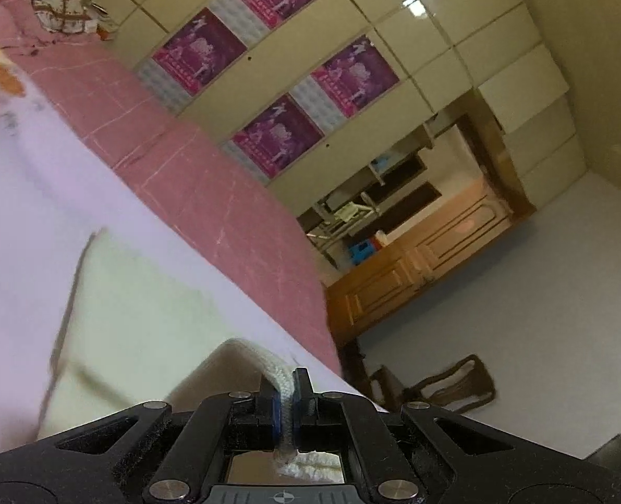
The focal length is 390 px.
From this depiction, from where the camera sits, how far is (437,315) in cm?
309.1

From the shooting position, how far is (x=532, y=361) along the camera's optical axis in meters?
2.270

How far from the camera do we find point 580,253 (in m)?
2.507

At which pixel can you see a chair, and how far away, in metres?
(451, 382), 2.571 metres

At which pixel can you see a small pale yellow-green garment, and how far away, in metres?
(138, 309), 0.286 metres

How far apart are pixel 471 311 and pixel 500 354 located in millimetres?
491

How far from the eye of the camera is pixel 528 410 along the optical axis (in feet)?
6.760

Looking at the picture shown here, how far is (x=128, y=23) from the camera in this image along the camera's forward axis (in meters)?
1.867

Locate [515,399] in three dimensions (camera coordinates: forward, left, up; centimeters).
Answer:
(217.8, -137.3, -93.2)

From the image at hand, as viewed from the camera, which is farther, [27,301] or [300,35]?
[300,35]

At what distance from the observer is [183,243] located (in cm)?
40.7

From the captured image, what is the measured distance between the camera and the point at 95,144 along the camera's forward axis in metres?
0.958

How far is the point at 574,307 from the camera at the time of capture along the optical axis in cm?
228.3

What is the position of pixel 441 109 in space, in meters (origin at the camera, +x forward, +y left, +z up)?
(2.761, -1.024, 1.112)

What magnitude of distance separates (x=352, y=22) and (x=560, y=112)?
1.886 metres

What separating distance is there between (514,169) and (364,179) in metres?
1.272

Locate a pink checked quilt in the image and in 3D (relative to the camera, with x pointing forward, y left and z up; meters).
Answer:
[201,174], at (1.432, 0.412, 0.302)

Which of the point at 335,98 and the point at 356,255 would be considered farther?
the point at 356,255

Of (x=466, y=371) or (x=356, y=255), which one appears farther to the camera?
(x=356, y=255)

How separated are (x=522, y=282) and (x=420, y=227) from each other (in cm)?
120.9
